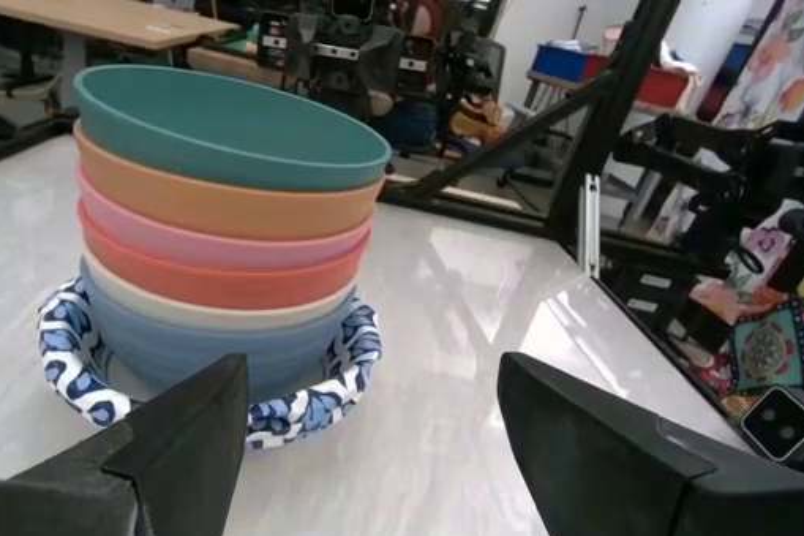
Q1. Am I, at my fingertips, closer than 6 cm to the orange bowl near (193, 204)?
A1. no

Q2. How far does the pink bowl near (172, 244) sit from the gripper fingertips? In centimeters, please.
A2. 12.0

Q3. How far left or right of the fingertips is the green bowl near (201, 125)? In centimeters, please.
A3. left 8.1

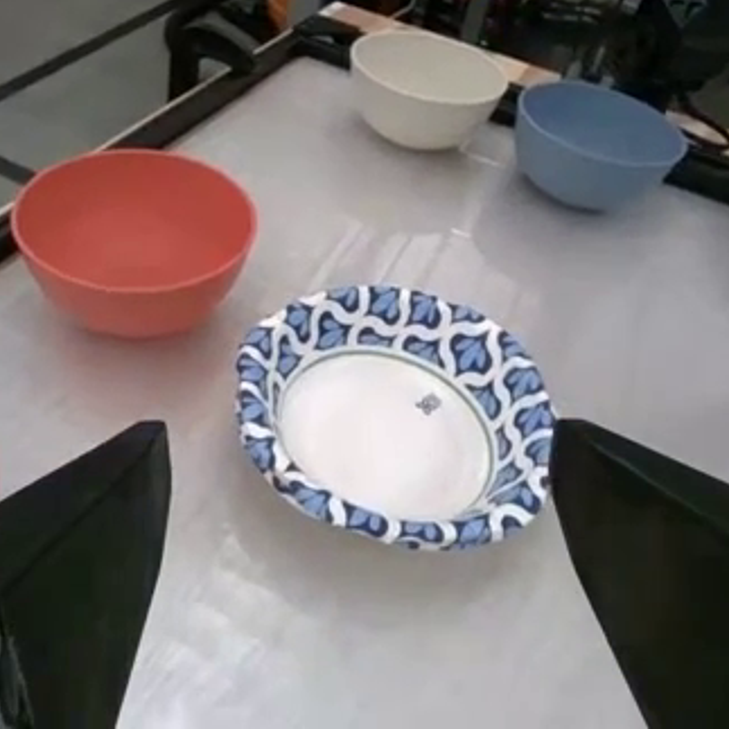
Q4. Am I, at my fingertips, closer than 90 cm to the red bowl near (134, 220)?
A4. yes

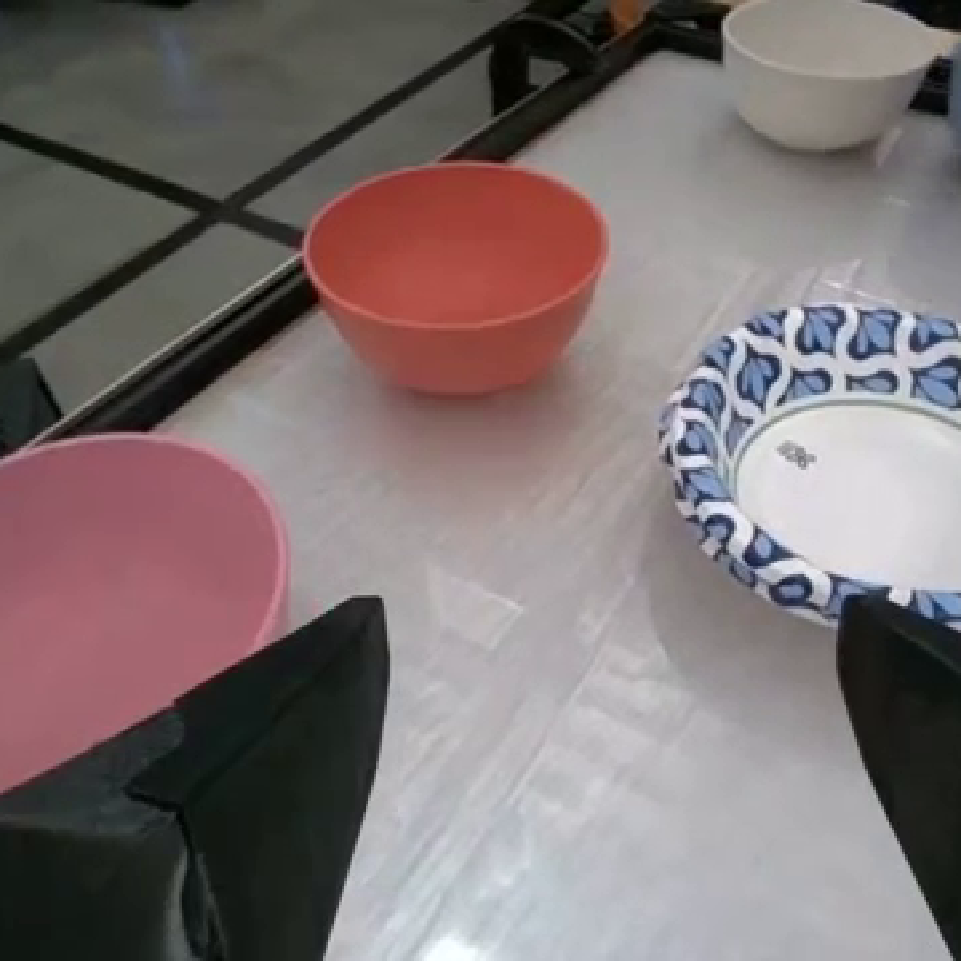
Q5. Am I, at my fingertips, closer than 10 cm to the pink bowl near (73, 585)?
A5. no

